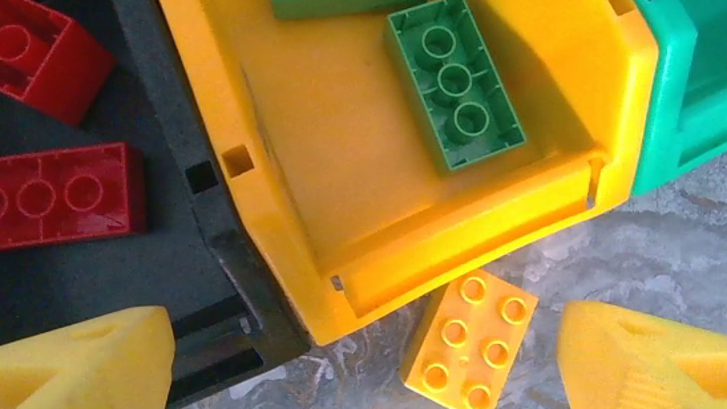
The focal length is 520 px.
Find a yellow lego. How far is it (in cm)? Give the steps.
Pixel: (471, 347)
Endpoints: (440, 404), (496, 276)
Size in the image = √((496 - 440)² + (404 - 276)²) = 140 px
Actual size ≈ 4.8 cm
Distance = focal length · actual size / size in the image = 520 · 4.8 / 140 = 17.8 cm
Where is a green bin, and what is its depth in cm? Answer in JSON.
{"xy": [666, 85], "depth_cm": 15.1}
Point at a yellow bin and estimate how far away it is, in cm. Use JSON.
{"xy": [548, 44], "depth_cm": 17.6}
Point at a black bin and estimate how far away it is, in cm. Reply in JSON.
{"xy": [169, 104], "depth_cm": 13.4}
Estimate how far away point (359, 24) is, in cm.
22.0
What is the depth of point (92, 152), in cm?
18.3
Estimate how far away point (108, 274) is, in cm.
19.7
